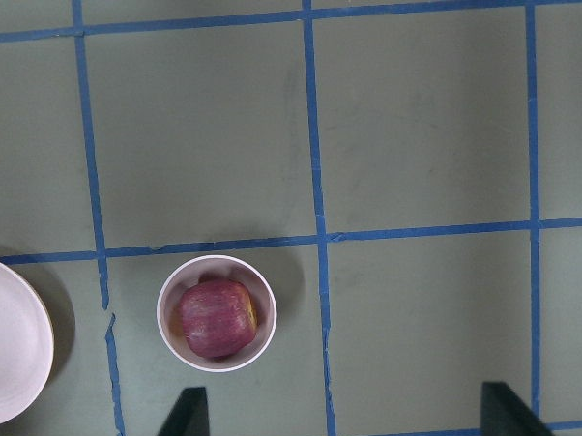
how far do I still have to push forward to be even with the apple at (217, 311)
27.6cm along the approach axis.
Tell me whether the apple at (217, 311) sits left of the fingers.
Yes.
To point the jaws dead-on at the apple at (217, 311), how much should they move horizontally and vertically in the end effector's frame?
It's 10.4cm left and 4.8cm down in the gripper's frame.
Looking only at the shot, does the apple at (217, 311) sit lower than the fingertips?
No.
